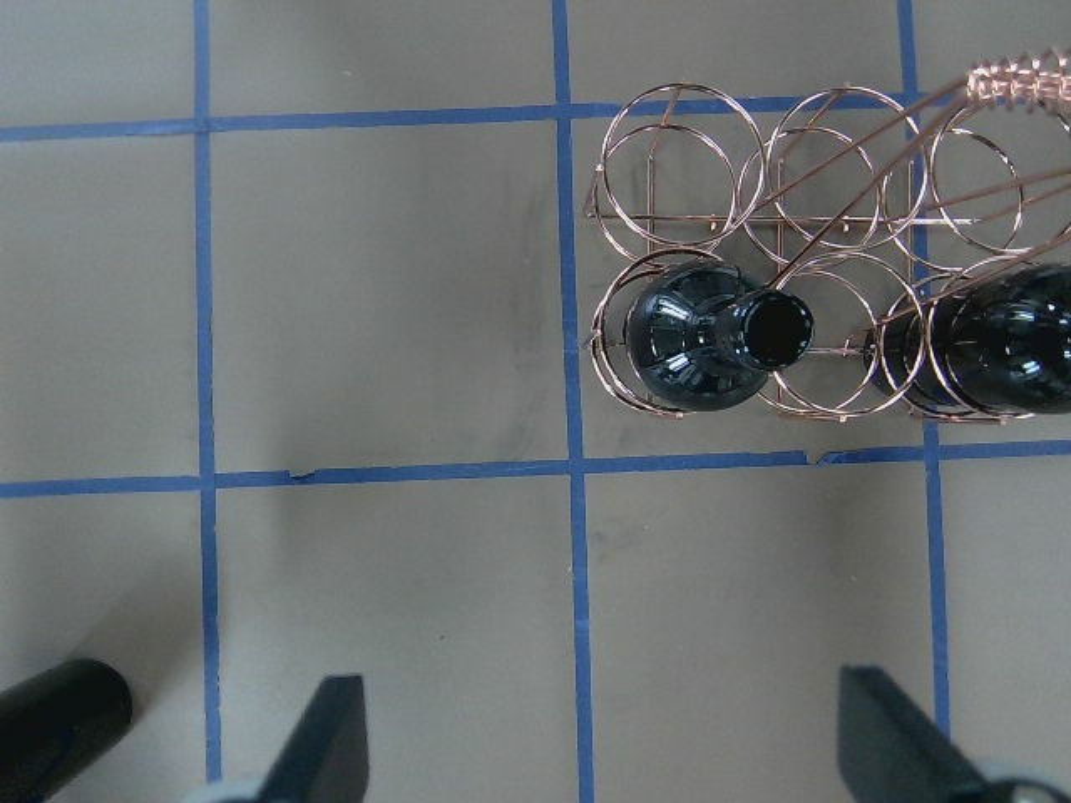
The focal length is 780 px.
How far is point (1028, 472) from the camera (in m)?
0.518
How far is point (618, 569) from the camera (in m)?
0.514
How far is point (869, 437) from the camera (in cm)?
51.8
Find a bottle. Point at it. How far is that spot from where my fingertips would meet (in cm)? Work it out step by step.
Where the fingertips would meet: at (596, 681), depth: about 16.0 cm
Bottle: at (708, 333), depth: about 32.0 cm
Forward = object depth - fingertip depth = 32.0 - 16.0 = 16.0 cm
Right of the fingertips: about 5.8 cm
Down from the fingertips: about -8.6 cm
Straight-line distance = sqrt(forward^2 + right^2 + down^2) = sqrt(16.0^2 + 5.8^2 + (-8.6)^2) = 19.1 cm
